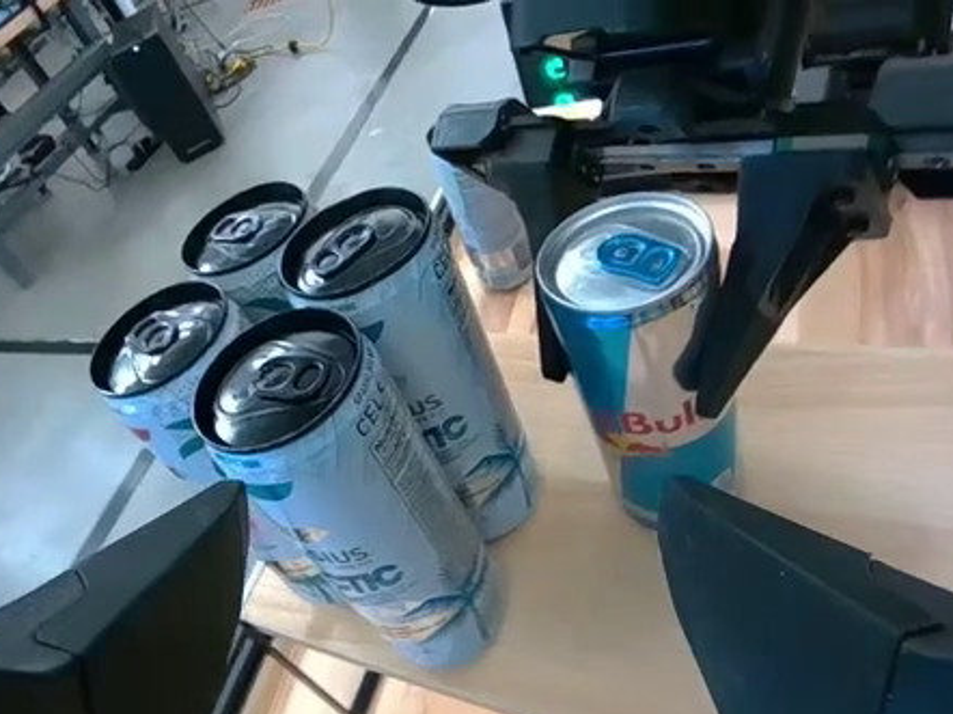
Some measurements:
Operator: If the camera pans steadily, which direction, left or right, keeps the blue-and-silver canned beverage @ (628, 272) in view the longest?
Robot: right
Operator: Claim one: the blue-and-silver canned beverage @ (628, 272) sits left of the small can @ (231, 251). Claim two: the blue-and-silver canned beverage @ (628, 272) sits right of the small can @ (231, 251). Which claim is true, the second claim or the first claim?
Robot: the second claim
Operator: To extend this photo's scene beyond the small can @ (231, 251), continuing away from the gripper, should I add canvas on the left or right edge?
Robot: left
